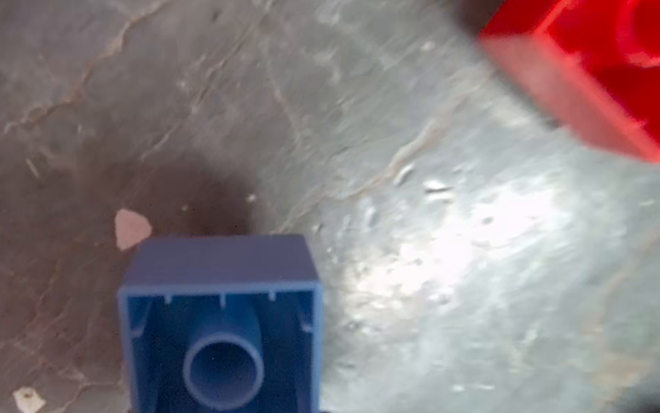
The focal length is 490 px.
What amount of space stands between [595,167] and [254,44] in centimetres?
7.7

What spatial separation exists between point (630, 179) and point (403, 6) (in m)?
0.06

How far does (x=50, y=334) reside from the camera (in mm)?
105

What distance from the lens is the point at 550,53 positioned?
0.09 metres

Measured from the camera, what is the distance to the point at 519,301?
124 millimetres

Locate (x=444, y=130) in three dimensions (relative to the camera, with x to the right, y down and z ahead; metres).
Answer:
(0.023, -0.016, 0.110)

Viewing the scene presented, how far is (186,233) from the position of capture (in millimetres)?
105

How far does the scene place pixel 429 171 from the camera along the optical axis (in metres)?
0.11

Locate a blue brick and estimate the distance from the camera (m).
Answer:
[219, 265], 0.081 m

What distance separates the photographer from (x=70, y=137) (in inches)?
3.72

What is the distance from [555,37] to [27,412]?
13.5 centimetres

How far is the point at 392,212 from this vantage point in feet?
0.37

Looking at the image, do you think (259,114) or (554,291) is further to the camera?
(554,291)

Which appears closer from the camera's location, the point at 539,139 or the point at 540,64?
the point at 540,64

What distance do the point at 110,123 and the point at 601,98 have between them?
8.9 cm

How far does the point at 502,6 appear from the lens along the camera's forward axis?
0.10 meters

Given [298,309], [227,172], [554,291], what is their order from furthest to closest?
[554,291] → [227,172] → [298,309]

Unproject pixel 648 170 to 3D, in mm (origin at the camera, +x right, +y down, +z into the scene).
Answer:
(66, -8, 121)
